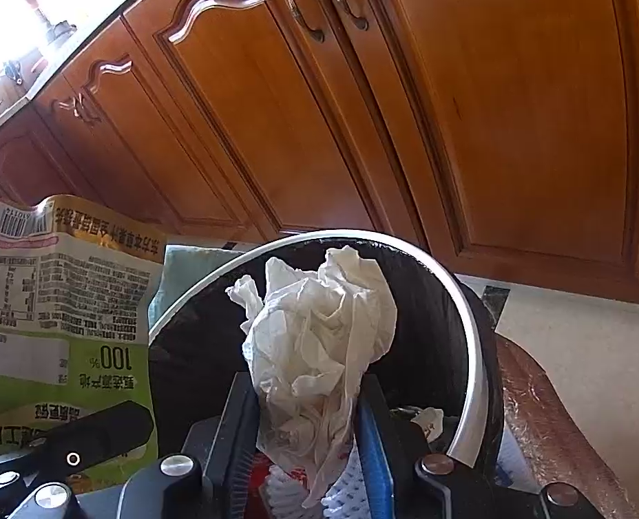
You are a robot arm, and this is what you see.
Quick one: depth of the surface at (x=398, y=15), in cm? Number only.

45.7

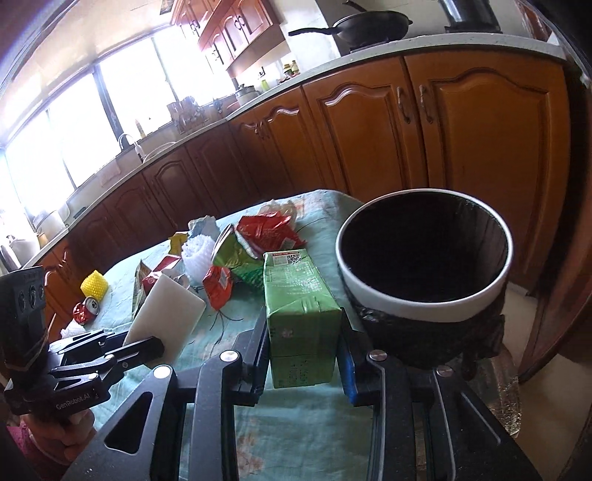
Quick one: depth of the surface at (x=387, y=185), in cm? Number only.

75.8

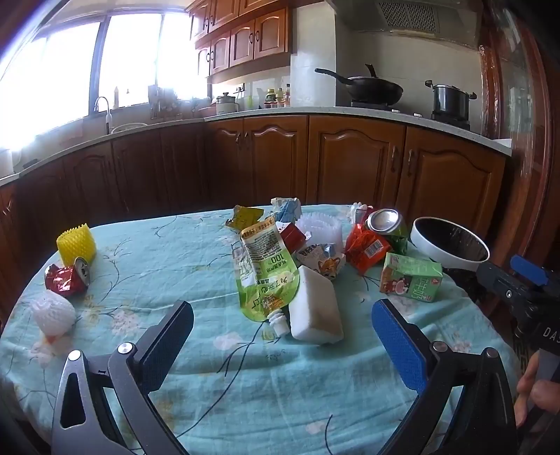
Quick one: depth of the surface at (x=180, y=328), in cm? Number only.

8.8

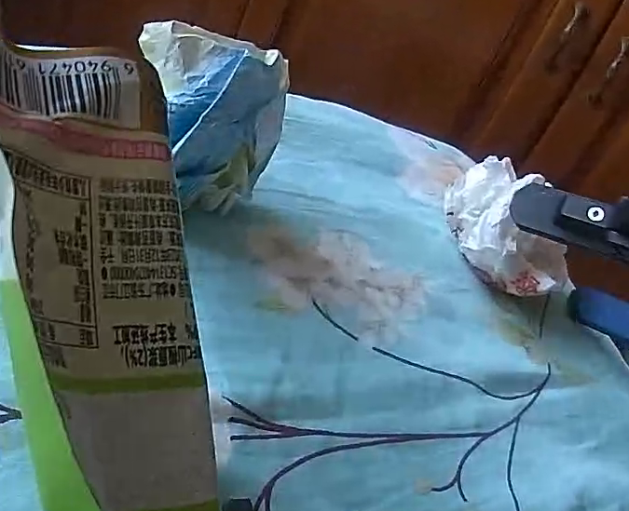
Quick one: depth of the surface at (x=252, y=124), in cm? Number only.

20.6

